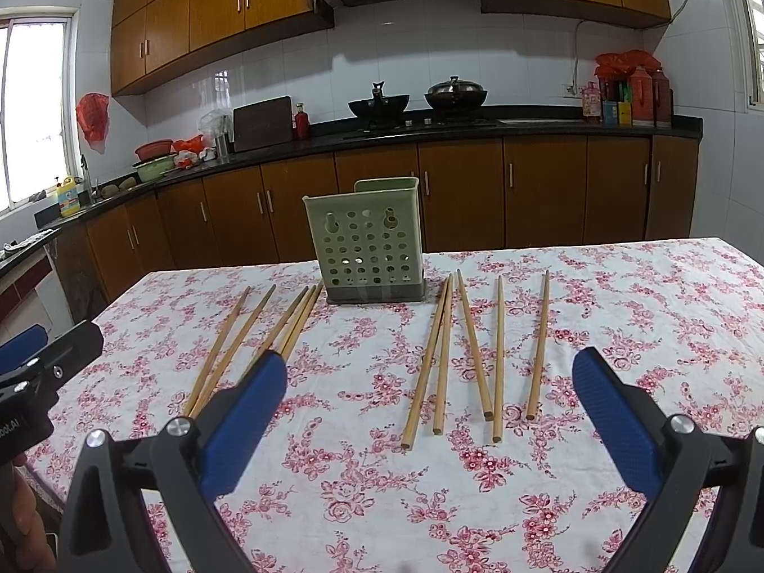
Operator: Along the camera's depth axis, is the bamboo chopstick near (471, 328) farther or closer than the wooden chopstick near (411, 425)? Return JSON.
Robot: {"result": "farther"}
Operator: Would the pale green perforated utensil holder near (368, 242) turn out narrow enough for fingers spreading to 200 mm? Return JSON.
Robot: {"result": true}
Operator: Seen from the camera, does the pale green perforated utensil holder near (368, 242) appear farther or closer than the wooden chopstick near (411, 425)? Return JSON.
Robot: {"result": "farther"}
